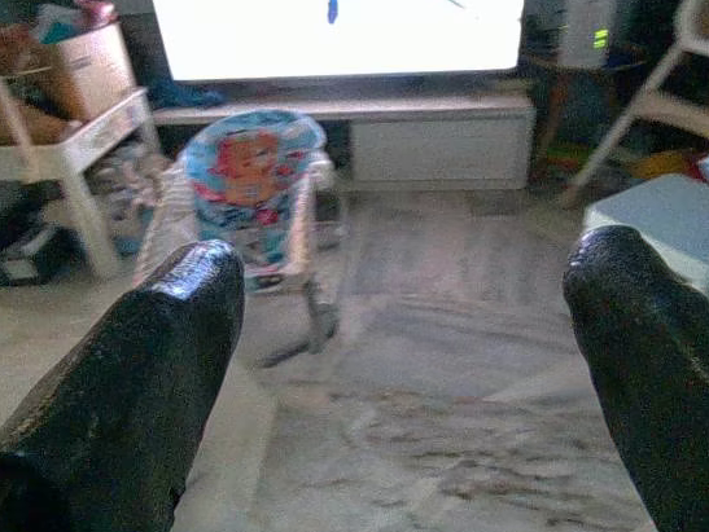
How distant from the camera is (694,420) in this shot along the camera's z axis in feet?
0.212

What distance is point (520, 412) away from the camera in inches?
41.34

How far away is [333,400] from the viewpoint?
1.097 metres

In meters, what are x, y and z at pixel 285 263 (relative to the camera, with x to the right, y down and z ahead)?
(-0.151, -0.005, 1.152)

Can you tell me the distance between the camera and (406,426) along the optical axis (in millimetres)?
1042

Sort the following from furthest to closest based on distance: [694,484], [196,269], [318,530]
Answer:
[318,530] > [196,269] > [694,484]

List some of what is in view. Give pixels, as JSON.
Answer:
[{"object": "low white cabinet", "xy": [438, 148]}]

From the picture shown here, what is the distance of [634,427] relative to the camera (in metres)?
0.079

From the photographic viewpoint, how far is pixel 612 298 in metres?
0.081

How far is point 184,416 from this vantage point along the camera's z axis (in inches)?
2.92

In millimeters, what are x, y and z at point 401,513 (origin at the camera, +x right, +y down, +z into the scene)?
(80, 426, 915)

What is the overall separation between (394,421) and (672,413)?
102.4 centimetres

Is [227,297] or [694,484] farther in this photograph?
[227,297]

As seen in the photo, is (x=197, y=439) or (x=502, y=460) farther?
(x=502, y=460)

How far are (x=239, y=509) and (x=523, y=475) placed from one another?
0.508 metres

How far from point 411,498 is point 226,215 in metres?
0.814

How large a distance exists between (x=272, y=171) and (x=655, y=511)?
4.527ft

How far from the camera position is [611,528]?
87.7cm
